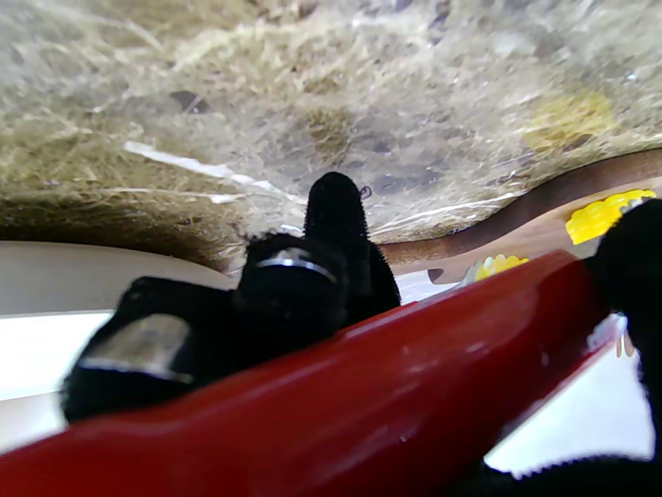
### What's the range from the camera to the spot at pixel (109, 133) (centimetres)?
Roughly 9.7 cm

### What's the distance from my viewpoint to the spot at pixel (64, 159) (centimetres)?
Roughly 10.3 cm

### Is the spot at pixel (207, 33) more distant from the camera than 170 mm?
No

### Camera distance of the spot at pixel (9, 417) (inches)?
Roughly 22.1 in

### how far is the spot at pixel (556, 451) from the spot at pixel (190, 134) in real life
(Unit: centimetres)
Roughly 76.8 cm

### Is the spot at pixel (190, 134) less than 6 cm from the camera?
No

